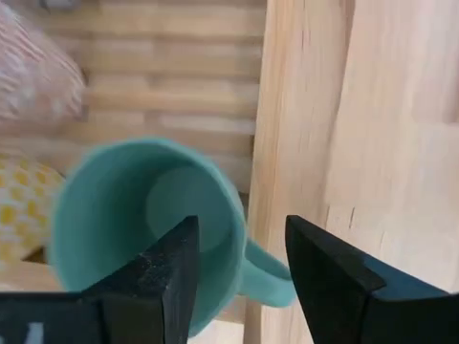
- Is this statement true or false: the handle at (x=267, y=286) is not to the right of the green mug at (x=145, y=182)?
- False.
- If a portrait-mode effect kept the foreground crisp and blurred the background, which of the handle at (x=267, y=286) or the green mug at (x=145, y=182) would end up sharper?
- The handle.
- Sweeping across the image from its left edge, which of the green mug at (x=145, y=182) or the handle at (x=267, y=286) would the gripper draw level with first?
- The green mug.
- Discarding the one that sits lower in the picture, which of the handle at (x=267, y=286) or the green mug at (x=145, y=182) is kept?
- The green mug.
